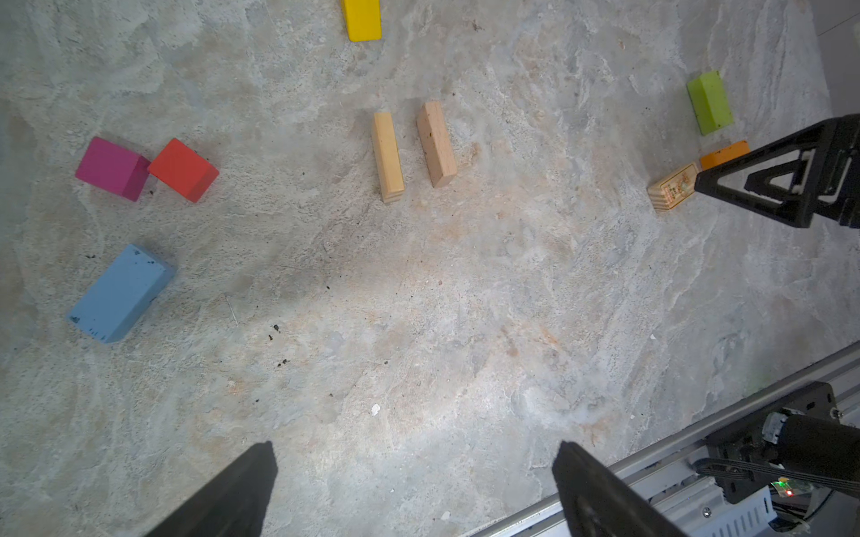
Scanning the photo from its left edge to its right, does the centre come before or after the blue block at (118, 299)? After.
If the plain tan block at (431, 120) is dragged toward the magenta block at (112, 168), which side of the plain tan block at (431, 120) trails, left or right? Right.
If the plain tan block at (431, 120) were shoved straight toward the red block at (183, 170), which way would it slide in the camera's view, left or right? Left.
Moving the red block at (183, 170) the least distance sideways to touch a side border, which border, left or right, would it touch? Left.
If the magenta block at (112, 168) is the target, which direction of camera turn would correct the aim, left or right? Left.
